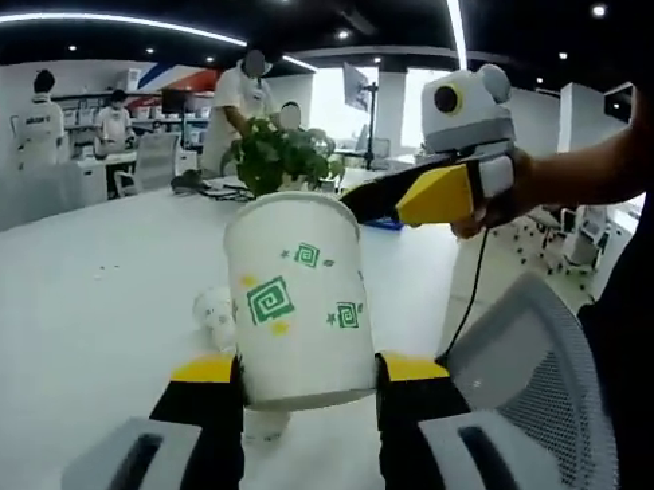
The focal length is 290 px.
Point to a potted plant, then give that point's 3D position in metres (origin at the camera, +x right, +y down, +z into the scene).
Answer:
[278, 155], at (-0.141, -0.264, 0.798)

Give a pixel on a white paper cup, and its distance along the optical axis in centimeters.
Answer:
(297, 302), 9.5 centimeters

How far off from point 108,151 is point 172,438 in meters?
4.158

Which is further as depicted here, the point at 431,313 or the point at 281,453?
the point at 431,313

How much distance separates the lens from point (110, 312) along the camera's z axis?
13.85 inches

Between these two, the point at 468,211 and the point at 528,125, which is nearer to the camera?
the point at 468,211

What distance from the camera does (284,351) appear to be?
0.087 metres

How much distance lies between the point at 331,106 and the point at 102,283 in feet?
19.424

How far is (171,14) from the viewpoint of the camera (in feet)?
8.691

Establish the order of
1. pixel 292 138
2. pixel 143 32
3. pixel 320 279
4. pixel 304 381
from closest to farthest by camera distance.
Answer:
pixel 304 381 < pixel 320 279 < pixel 292 138 < pixel 143 32

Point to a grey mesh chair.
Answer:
[527, 364]

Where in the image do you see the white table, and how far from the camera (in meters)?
(71, 305), 0.333 meters

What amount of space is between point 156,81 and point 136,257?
5.992 m

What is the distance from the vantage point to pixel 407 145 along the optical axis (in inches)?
214.67

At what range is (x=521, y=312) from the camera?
26.5 cm

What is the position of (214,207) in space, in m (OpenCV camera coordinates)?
(-0.395, -0.129, 0.936)

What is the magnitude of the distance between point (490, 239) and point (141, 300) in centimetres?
377.7

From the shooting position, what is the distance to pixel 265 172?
0.829 m

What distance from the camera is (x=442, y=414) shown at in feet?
0.206

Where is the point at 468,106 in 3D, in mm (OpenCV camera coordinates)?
(114, -106, 185)

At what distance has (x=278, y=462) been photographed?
0.682 ft
